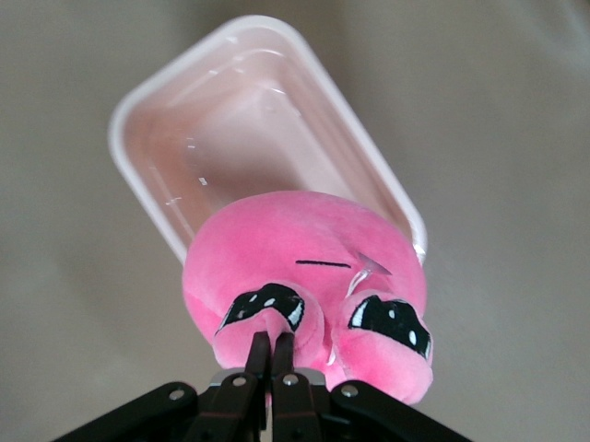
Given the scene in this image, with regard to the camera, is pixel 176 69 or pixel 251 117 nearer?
pixel 176 69

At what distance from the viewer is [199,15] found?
0.504 metres

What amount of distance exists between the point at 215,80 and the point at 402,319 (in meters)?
0.375

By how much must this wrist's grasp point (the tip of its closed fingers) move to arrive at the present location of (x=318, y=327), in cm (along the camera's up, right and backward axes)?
(1.0, 2.1, -0.5)

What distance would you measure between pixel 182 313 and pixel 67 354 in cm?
19.1

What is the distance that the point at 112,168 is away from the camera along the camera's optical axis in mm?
520

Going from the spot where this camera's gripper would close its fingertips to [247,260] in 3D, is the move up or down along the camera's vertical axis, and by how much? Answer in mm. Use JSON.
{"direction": "up", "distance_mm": 37}

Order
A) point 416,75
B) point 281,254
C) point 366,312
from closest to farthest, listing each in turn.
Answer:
point 366,312, point 281,254, point 416,75

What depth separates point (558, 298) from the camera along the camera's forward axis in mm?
513

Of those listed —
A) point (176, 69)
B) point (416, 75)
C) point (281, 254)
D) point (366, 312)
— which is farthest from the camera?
point (416, 75)

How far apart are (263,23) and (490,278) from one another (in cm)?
45.3

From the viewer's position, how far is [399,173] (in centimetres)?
50.7

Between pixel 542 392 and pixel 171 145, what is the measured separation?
64.5cm

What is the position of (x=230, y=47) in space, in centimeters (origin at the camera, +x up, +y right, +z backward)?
(19.5, -7.5, -39.4)

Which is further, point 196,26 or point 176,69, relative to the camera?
point 196,26

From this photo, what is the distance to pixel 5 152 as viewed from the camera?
52.4cm

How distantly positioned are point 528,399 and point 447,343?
0.148 metres

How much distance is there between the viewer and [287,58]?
0.424 m

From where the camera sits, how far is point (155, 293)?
52.8 cm

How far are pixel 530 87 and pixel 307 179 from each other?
13.26 inches

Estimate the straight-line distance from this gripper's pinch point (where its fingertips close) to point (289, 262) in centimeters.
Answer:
5.8

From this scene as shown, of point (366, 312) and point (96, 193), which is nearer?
point (366, 312)

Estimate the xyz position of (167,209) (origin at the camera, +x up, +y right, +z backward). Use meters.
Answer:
(0.015, -0.148, -0.405)

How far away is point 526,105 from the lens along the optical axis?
496mm

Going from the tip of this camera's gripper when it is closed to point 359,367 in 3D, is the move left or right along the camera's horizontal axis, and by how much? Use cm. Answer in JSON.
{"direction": "right", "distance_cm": 4.0}

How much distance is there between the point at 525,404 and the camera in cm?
52.5

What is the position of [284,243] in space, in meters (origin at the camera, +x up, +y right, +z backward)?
(-0.013, -0.008, -0.217)
